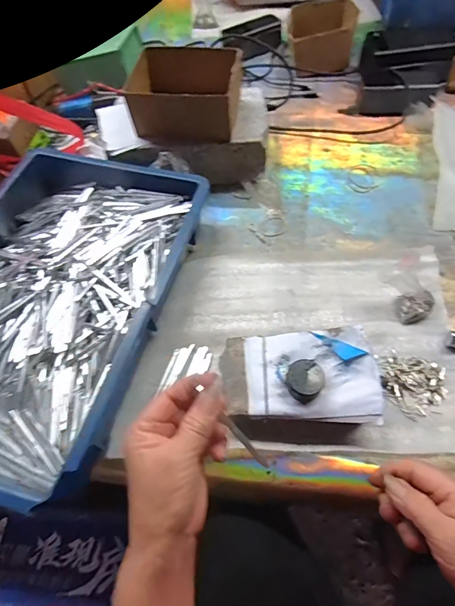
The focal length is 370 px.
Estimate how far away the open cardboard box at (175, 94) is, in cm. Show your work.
Edge pixels: (123, 93), (240, 93)
True size ≈ 17.3 cm
Apparent size = 240 - 123 = 117 px
Depth = focal length * true size / apparent size = 370 * 17.3 / 117 = 54.7 cm
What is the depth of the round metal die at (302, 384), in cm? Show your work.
Edge pixels: (304, 359), (304, 404)
True size ≈ 4.7 cm
Apparent size = 404 - 359 = 45 px
Depth = focal length * true size / apparent size = 370 * 4.7 / 45 = 38.6 cm
